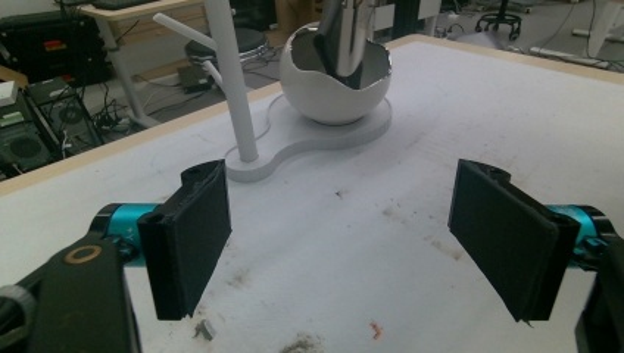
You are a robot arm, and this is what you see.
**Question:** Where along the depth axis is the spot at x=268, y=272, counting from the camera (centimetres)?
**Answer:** Looks like 25 centimetres.

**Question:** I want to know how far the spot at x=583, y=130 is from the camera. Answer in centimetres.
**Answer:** It's roughly 40 centimetres from the lens.

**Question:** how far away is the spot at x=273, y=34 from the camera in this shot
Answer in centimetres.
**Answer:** About 291 centimetres from the camera.

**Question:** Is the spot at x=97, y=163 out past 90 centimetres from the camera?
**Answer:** No.

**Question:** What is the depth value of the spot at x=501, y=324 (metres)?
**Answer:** 0.21 metres or so.

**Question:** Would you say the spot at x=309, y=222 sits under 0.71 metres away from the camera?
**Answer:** Yes.

